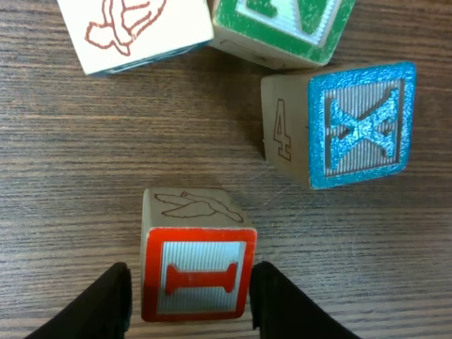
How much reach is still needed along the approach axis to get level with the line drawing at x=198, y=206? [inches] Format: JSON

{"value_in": 0.3}

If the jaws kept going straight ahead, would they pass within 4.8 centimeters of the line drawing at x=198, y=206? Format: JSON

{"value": true}

